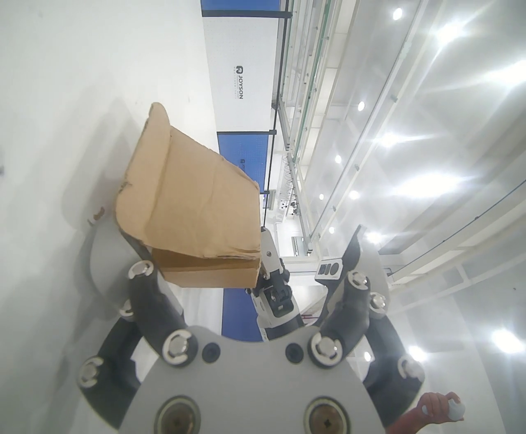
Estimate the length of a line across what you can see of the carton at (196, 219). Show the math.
True span ≈ 8.9 cm
Opposite edges: (128, 163), (258, 270)
Span in the image = sqrt((258 - 128)^2 + (270 - 163)^2) = 168 px
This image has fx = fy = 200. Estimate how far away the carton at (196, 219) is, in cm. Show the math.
Distance = focal length * true span / span in the image = 200 * 8.9 / 168 = 10.6 cm
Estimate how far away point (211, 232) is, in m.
0.11
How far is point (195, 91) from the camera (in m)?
0.28
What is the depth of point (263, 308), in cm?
23.1
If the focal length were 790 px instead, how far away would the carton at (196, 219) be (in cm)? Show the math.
Distance = focal length * true span / span in the image = 790 * 8.9 / 168 = 41.9 cm
